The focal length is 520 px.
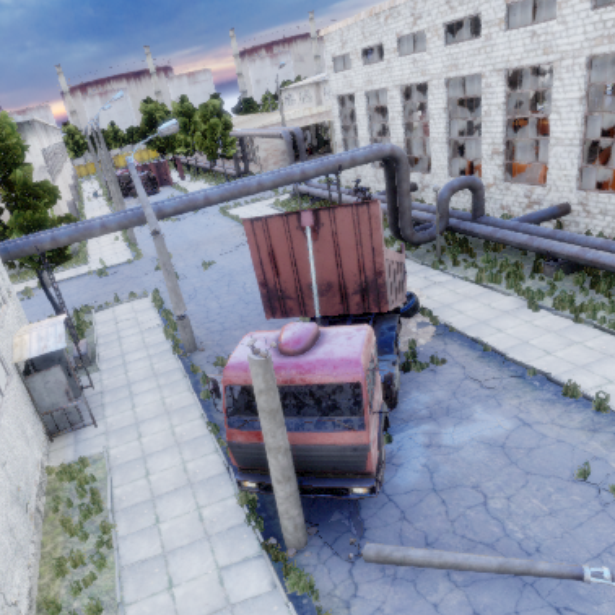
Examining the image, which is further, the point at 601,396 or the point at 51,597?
the point at 601,396

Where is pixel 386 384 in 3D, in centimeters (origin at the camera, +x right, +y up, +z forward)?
(143, -149, 985)

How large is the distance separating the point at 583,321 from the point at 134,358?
15.9m

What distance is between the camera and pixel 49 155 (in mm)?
48125

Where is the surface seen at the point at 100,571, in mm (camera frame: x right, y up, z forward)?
(-4485, -5715, 10204)

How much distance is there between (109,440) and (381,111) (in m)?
38.1

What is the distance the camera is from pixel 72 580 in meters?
10.1

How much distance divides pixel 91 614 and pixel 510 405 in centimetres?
1105

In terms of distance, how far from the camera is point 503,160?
28.6m

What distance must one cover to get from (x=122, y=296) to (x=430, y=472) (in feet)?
70.9

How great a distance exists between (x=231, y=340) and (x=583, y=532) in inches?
541

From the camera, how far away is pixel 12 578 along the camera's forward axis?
8.95 metres

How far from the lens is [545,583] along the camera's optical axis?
8.94 metres

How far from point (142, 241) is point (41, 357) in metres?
25.4

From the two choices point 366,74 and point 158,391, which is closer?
point 158,391

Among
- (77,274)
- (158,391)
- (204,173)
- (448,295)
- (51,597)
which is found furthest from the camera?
(204,173)

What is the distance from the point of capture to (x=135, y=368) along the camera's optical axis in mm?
19548

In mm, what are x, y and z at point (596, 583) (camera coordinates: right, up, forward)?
(4838, -4696, 8849)

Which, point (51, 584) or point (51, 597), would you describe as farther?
point (51, 584)

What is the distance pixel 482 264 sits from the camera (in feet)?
77.9

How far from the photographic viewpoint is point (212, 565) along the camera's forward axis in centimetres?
1008

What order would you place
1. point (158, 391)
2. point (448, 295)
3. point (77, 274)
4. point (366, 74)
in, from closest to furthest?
point (158, 391) → point (448, 295) → point (77, 274) → point (366, 74)

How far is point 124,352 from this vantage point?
21.2 meters
